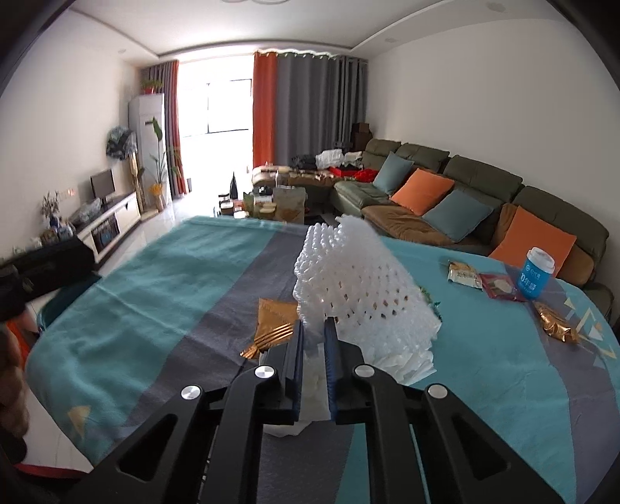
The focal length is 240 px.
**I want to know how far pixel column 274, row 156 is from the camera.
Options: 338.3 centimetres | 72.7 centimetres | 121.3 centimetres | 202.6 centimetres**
338.3 centimetres

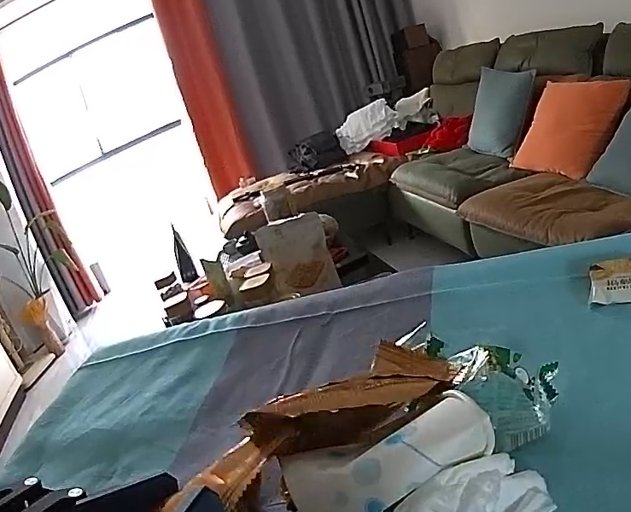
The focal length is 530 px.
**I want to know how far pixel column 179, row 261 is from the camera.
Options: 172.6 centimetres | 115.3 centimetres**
172.6 centimetres

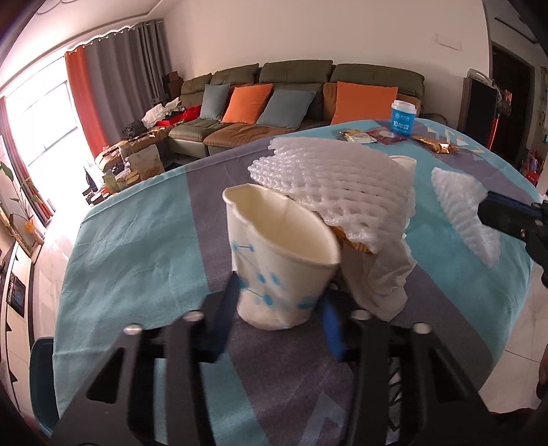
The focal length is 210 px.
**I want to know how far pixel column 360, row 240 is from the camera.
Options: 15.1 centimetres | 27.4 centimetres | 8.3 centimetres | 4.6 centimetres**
8.3 centimetres

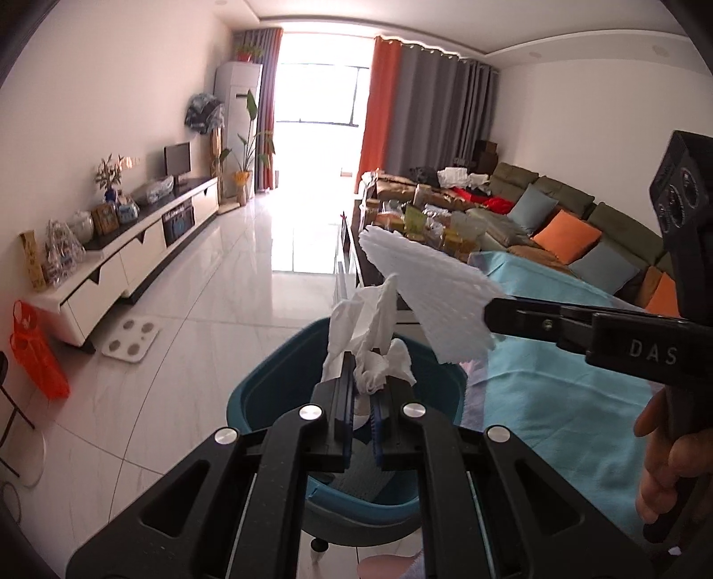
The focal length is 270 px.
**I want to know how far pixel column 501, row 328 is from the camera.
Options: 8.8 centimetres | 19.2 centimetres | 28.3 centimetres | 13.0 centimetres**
13.0 centimetres

